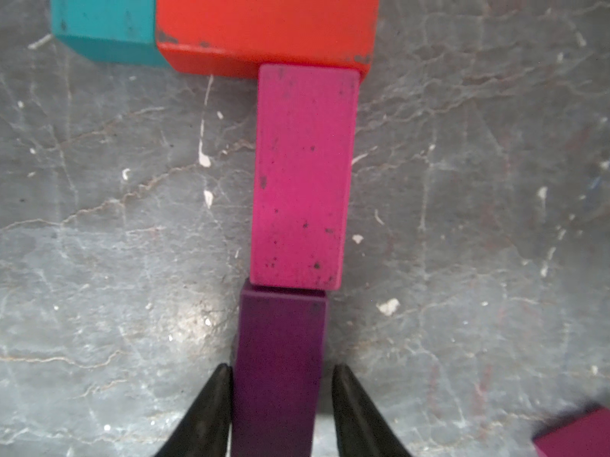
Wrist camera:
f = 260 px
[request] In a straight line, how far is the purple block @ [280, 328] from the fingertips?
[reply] ~2.7 centimetres
